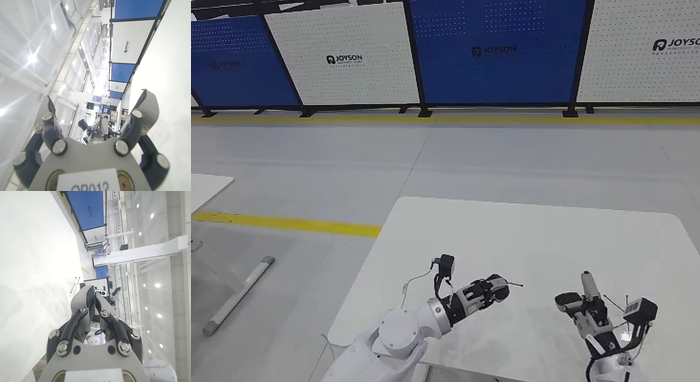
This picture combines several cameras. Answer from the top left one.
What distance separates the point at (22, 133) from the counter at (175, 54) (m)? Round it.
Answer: 7.47 metres.
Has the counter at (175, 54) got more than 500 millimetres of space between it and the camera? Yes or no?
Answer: No.
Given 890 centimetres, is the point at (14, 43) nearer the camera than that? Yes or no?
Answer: Yes.
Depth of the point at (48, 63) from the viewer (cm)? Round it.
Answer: 609 centimetres.
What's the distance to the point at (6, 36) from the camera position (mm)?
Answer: 3778 millimetres.
